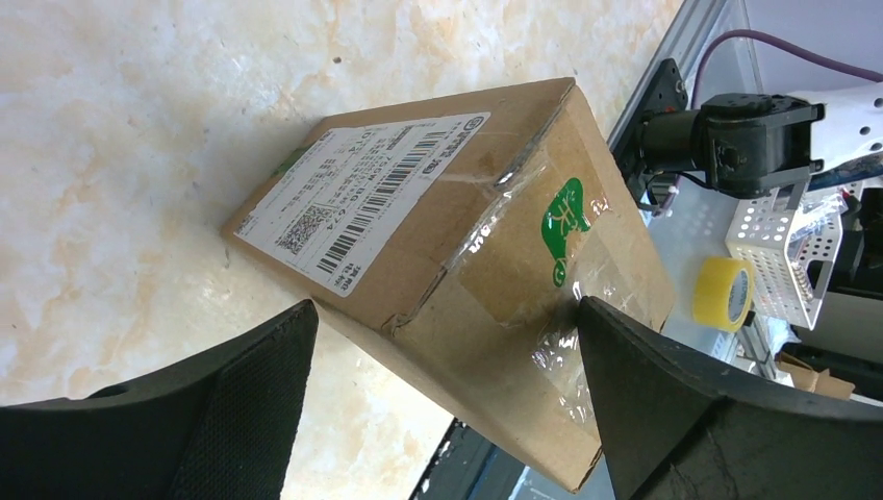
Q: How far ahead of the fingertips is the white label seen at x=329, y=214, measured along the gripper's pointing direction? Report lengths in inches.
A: 1.4
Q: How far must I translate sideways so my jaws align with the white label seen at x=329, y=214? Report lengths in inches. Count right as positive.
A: -1.7
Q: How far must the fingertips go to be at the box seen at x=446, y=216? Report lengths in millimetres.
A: 39
